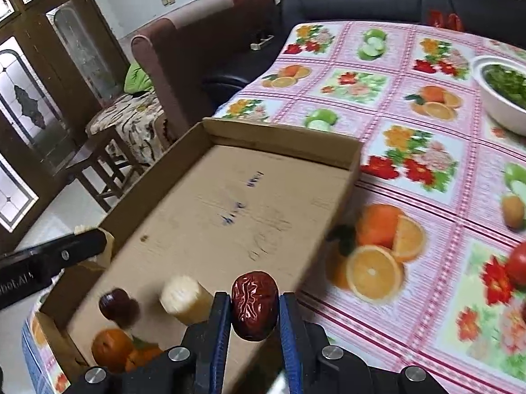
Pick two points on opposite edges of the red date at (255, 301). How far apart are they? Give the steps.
Actual size ≈ 3.1 cm
Opposite edges: (255, 271), (255, 341)
Size in the image = 341 - 271 = 70 px
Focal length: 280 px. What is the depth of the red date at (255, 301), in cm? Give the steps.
Depth = focal length * actual size / size in the image = 280 * 3.1 / 70 = 12.4 cm
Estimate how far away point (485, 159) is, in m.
0.207
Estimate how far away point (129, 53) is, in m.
2.511
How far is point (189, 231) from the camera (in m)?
0.265
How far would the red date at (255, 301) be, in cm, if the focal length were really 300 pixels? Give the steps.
Depth = focal length * actual size / size in the image = 300 * 3.1 / 70 = 13.3 cm
